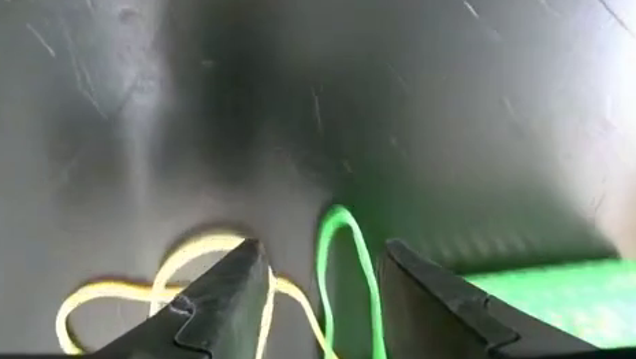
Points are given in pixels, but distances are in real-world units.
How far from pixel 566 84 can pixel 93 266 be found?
6.10 inches

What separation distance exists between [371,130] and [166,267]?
0.246 ft

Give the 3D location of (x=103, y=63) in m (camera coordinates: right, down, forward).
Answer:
(-0.056, -0.030, 0.113)

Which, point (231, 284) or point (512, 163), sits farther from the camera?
point (512, 163)

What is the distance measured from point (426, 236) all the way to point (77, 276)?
11.1 centimetres

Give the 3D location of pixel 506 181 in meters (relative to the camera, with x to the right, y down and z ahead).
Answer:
(0.061, 0.001, 0.148)

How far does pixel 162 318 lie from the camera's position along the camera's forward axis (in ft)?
0.21

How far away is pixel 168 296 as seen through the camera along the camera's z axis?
13.5cm

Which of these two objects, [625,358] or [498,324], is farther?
[498,324]

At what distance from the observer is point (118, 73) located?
0.11 meters

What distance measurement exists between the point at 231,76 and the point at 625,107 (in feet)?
0.41

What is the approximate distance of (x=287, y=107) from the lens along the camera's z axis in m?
0.13

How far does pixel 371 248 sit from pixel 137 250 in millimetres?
73

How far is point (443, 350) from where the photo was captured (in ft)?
0.25

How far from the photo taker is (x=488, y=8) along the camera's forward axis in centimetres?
13.0

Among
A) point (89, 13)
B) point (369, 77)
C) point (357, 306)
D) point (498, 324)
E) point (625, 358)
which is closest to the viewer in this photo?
point (625, 358)

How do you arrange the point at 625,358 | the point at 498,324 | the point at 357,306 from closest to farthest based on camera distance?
1. the point at 625,358
2. the point at 498,324
3. the point at 357,306

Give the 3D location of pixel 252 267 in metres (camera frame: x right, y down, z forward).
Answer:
(-0.013, 0.017, 0.086)

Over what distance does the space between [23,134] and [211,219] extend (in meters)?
0.06

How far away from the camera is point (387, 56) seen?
12.8cm

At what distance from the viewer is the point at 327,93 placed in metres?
0.13

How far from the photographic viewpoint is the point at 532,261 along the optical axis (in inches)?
6.33
